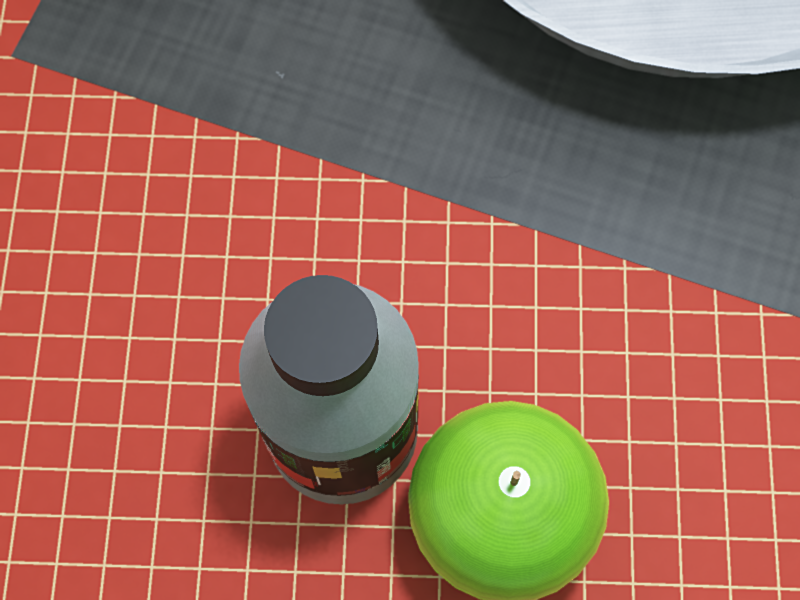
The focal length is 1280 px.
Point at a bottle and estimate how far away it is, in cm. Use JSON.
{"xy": [333, 388], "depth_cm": 33.9}
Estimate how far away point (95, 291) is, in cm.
45.8
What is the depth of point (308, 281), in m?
0.34
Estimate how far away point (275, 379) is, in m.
0.35
